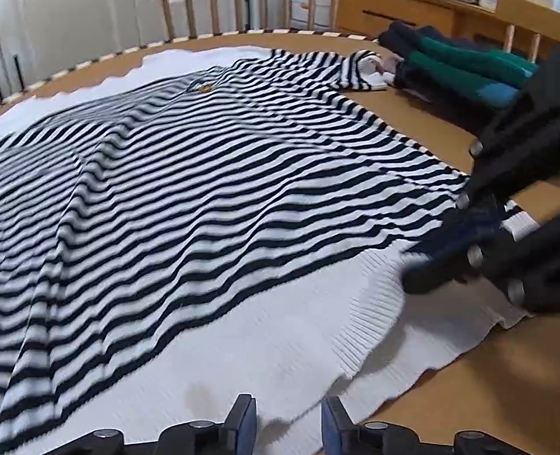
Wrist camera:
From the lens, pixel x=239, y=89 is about 19 inches away.
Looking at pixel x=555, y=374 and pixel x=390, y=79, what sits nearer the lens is pixel x=555, y=374.
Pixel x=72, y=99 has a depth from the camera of 20 inches.
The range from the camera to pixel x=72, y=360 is 8 inches.
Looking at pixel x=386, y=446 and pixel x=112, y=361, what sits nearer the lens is pixel x=386, y=446.
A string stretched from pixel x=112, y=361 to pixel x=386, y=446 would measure 6 inches.
